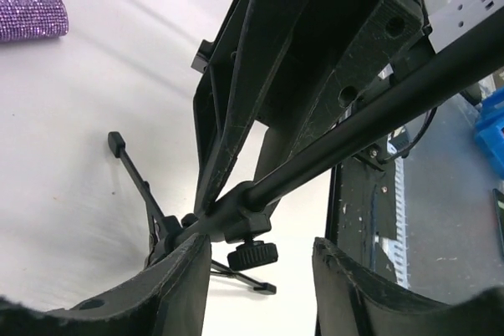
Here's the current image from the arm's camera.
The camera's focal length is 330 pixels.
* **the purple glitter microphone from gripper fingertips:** 256 mm
